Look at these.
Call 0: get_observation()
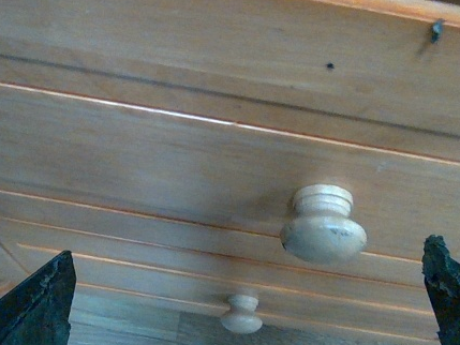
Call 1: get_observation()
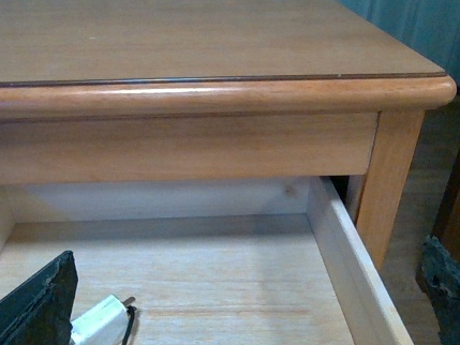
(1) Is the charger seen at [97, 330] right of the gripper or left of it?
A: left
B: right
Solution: A
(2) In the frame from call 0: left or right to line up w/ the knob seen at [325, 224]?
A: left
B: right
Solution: B
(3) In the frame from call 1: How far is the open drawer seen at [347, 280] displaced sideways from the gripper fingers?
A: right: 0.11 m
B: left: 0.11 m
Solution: A
